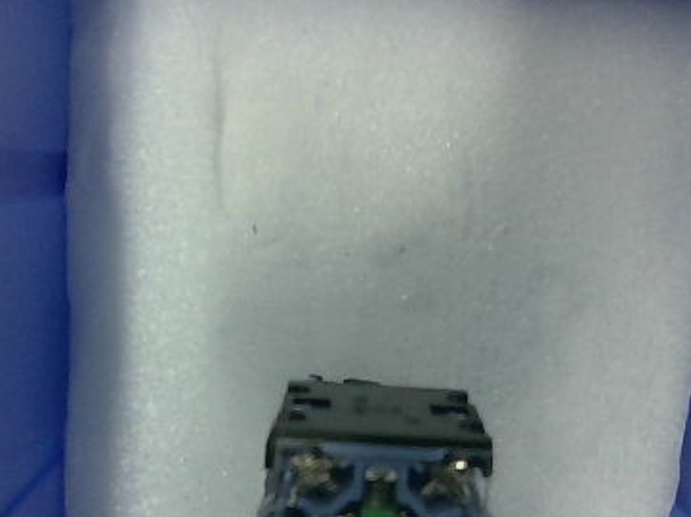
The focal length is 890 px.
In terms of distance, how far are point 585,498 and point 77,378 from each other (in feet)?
0.465

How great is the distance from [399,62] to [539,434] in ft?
0.345

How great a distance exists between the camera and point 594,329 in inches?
9.31

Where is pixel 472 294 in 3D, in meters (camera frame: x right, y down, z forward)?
(0.033, 0.010, 0.235)

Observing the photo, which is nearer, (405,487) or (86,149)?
(405,487)

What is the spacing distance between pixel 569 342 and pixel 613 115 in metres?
0.060

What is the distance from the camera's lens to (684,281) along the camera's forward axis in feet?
0.773

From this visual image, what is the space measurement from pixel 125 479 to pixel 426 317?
0.306 ft

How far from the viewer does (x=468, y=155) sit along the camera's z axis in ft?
0.762

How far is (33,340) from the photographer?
21.4 cm

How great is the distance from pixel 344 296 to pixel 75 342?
0.073 m

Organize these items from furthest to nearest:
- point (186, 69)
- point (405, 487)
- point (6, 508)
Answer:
1. point (186, 69)
2. point (6, 508)
3. point (405, 487)

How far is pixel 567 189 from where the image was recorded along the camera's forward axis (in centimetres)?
23.3

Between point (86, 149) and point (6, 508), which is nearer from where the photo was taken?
point (6, 508)

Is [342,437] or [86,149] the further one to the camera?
[86,149]

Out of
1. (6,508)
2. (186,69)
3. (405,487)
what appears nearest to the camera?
(405,487)

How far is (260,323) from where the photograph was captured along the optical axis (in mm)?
234

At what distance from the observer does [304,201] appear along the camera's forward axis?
0.232 meters

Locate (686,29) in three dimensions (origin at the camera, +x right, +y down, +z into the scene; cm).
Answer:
(8.6, -5.8, 23.1)

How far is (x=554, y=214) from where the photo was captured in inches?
9.20

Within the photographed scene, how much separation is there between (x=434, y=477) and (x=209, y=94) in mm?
133

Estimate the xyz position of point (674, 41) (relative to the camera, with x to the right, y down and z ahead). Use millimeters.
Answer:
(83, -55, 231)

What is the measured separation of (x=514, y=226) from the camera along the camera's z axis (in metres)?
0.234
